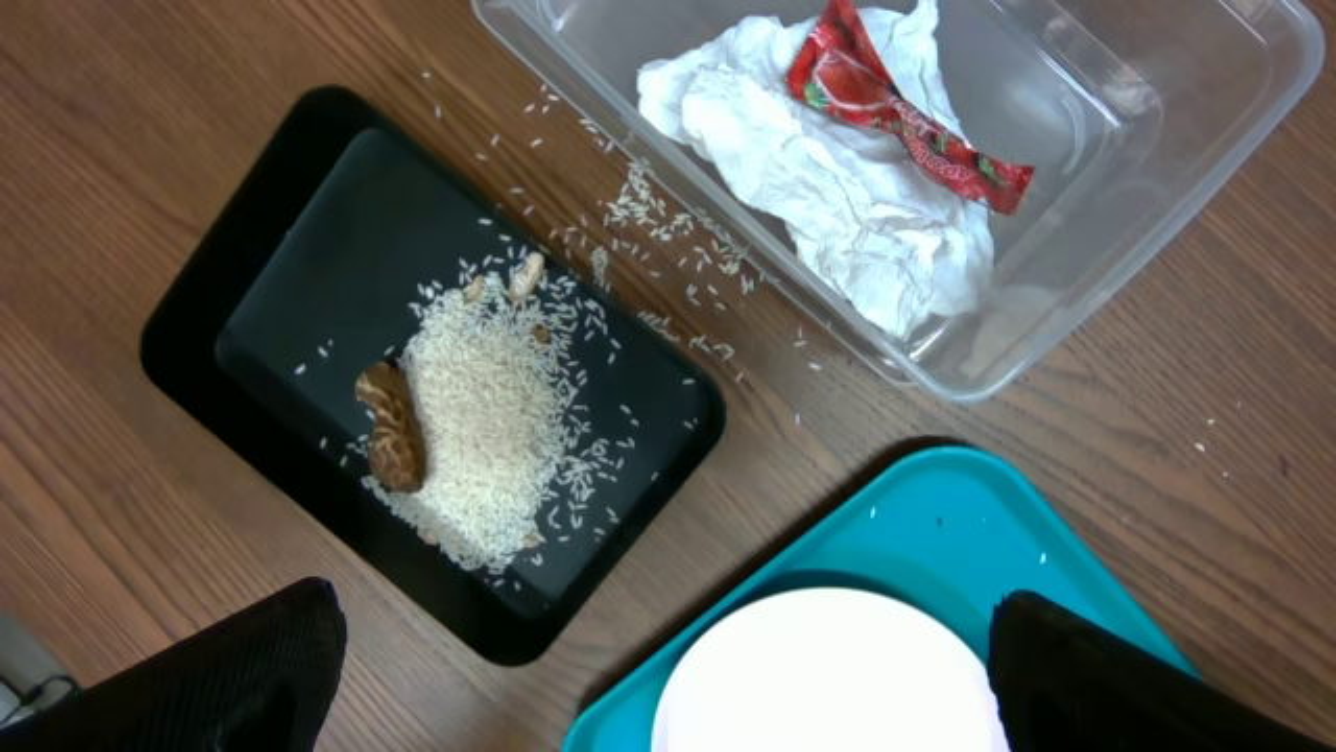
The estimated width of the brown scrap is 1 in.
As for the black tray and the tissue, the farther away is the black tray.
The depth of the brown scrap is 14 in.
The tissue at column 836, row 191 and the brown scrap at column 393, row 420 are 10 in apart.
